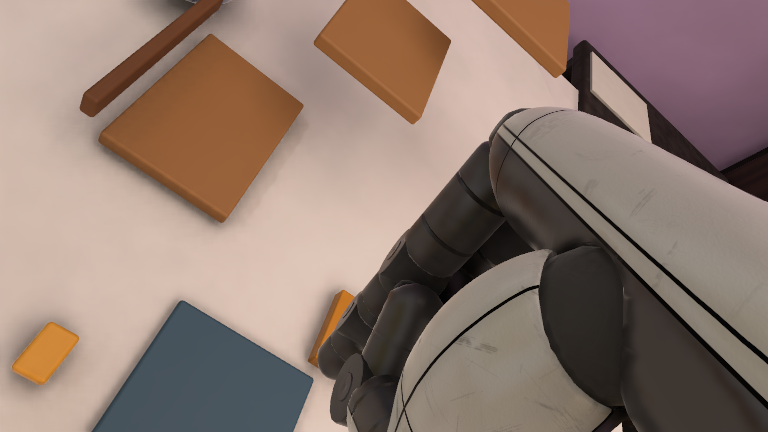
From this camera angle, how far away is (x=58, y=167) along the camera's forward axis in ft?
1.32

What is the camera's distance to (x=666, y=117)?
5.095ft

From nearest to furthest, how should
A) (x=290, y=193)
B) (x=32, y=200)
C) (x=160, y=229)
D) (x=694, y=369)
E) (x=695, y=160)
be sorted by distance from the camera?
(x=694, y=369)
(x=32, y=200)
(x=160, y=229)
(x=290, y=193)
(x=695, y=160)

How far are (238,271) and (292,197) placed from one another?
0.10 m

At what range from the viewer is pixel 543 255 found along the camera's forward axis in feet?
0.36

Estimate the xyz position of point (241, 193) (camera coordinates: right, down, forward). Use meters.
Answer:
(-0.128, -0.020, 0.470)

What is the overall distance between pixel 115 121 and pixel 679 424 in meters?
0.45

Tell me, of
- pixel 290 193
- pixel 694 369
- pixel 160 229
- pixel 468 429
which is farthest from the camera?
pixel 290 193

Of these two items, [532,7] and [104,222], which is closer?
[104,222]

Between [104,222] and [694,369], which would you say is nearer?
[694,369]

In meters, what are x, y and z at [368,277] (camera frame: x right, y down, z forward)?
(-0.016, 0.063, 0.534)

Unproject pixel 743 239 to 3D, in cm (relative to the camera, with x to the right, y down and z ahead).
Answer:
(5.7, 0.4, 8.2)

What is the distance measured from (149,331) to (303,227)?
0.17m

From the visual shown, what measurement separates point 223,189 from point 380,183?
0.668 feet

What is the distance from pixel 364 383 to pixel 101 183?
341 millimetres

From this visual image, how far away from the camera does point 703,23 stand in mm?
1351

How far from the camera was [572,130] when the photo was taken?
0.13 metres

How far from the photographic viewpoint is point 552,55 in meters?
0.51

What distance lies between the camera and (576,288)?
3.85 inches

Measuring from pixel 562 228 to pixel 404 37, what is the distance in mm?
468

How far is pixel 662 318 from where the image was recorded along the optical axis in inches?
3.31

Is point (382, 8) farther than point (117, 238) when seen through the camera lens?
Yes

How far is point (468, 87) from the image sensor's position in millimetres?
837
